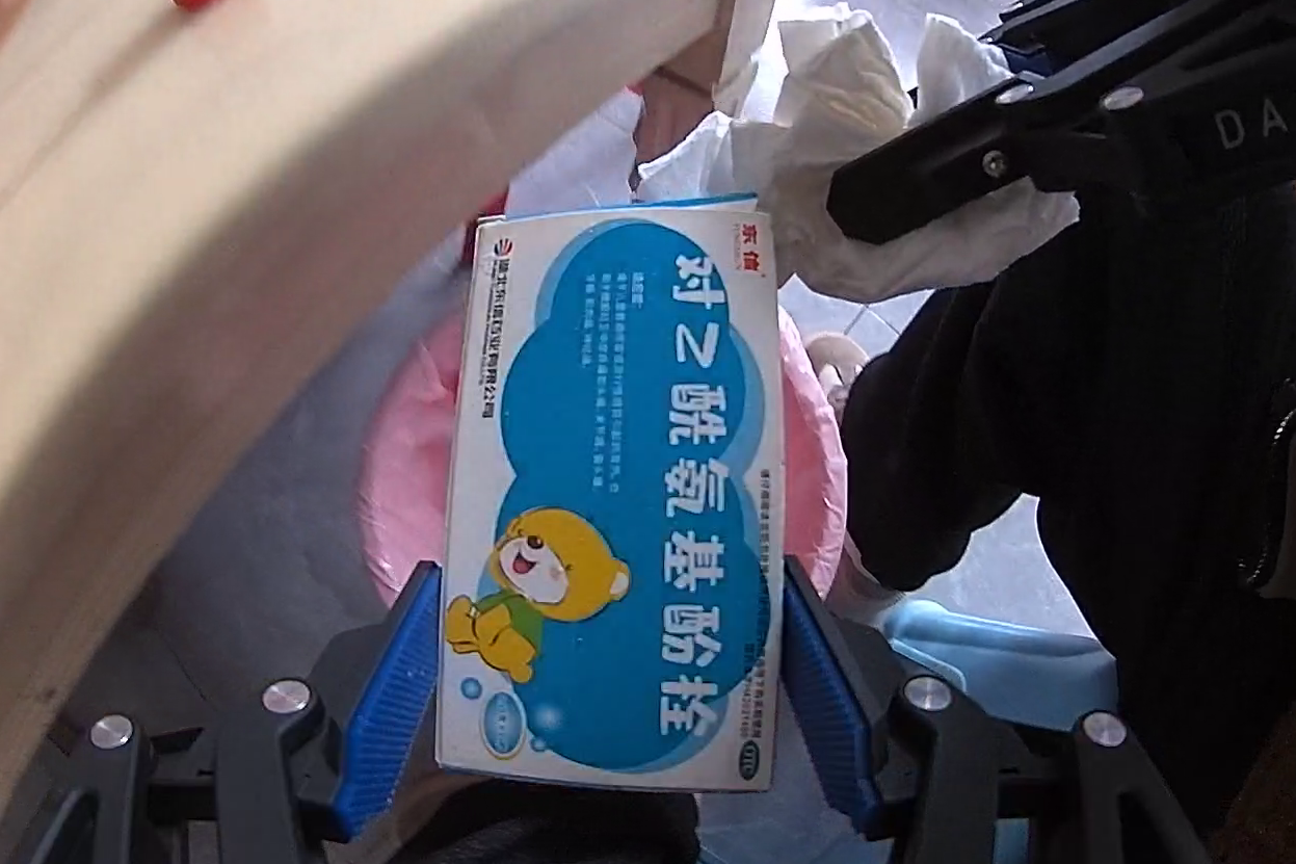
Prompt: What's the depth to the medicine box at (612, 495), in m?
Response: 0.106 m.

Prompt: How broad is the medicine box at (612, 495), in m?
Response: 0.058 m.

